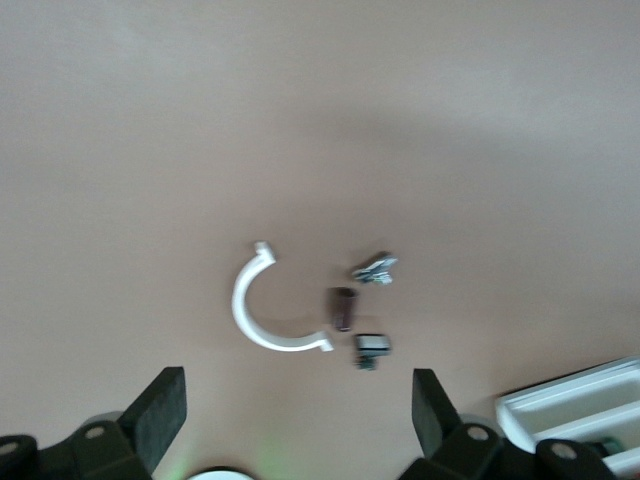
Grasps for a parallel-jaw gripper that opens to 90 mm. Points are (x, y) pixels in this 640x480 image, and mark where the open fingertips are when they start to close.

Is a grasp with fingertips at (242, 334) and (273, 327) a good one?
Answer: Yes

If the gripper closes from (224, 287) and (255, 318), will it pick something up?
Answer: No

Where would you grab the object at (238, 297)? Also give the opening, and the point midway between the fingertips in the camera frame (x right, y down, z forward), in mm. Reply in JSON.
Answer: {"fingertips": [[239, 329], [258, 318]], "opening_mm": 35, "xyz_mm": [-110, 119, 577]}

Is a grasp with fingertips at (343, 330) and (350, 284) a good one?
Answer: Yes

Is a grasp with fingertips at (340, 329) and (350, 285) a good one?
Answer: Yes

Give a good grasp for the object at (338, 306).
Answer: [[327, 307], [358, 307]]

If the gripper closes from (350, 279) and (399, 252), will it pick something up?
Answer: Yes

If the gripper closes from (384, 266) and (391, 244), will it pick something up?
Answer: No

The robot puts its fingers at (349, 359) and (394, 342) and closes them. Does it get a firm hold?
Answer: Yes

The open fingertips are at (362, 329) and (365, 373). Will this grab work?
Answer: Yes

